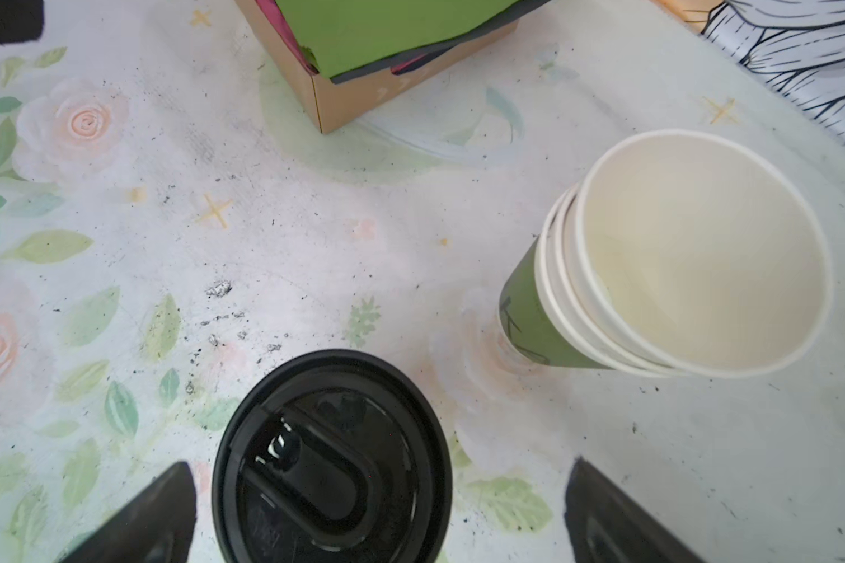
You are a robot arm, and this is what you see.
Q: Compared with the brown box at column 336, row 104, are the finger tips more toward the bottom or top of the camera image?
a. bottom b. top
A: a
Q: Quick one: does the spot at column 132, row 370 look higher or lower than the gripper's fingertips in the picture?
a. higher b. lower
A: a
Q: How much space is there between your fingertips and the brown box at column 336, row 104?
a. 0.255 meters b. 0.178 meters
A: a
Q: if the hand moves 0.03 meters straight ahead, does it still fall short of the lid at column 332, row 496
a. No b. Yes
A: a
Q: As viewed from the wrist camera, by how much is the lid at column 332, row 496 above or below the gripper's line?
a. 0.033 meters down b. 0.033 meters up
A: a
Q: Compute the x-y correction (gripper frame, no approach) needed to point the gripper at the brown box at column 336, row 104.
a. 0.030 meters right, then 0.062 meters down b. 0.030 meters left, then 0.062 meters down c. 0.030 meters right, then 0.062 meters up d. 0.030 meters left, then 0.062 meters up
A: d
